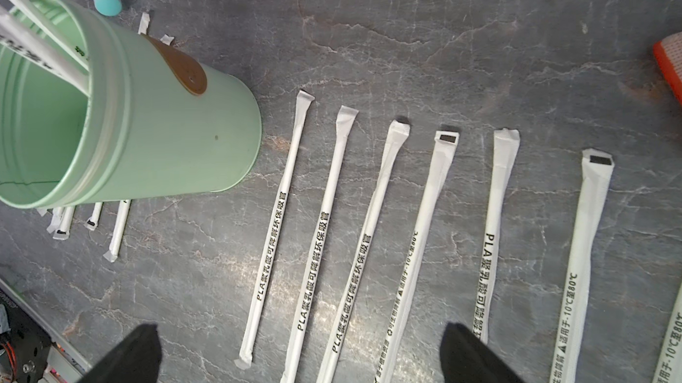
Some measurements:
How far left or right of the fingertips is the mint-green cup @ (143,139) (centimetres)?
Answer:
Best guess: 8.6 centimetres left.
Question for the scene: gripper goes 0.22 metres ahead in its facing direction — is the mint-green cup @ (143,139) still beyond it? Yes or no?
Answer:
No
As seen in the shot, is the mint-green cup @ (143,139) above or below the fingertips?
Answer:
The mint-green cup @ (143,139) appears above the fingertips in the shot.
